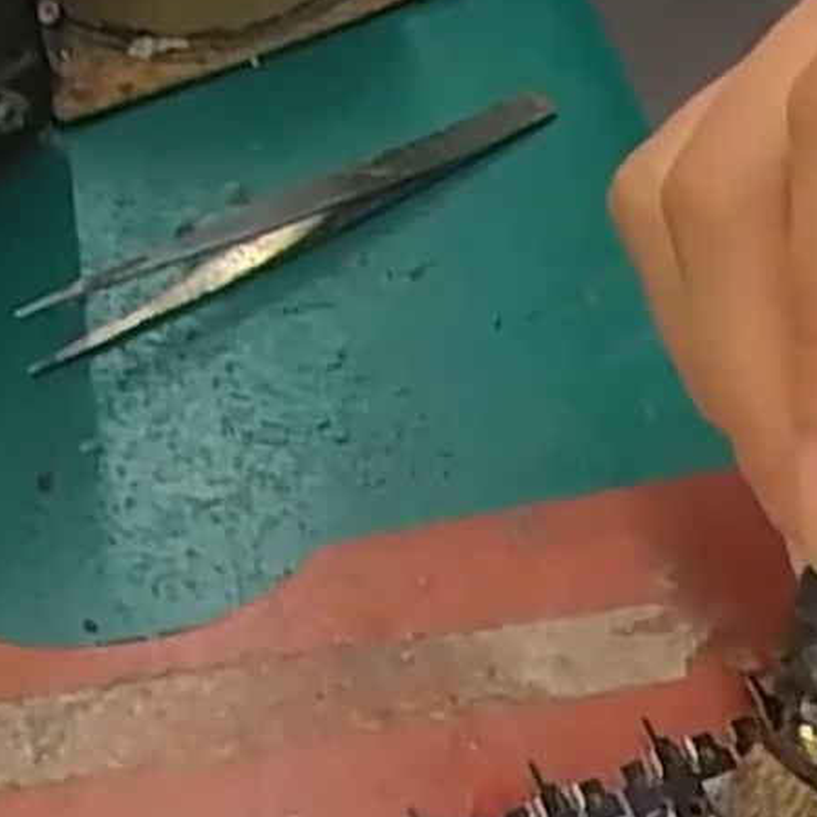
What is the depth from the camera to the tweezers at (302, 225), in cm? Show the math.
Edges: (33, 364), (555, 116)
Actual size across the view: about 12.0 cm
Apparent size = sqrt((555 - 33)^2 + (364 - 116)^2) = 578 px
Focal length: about 1370 px
Distance from the camera = focal length * actual size / apparent size = 1370 * 12.0 / 578 = 28.4 cm
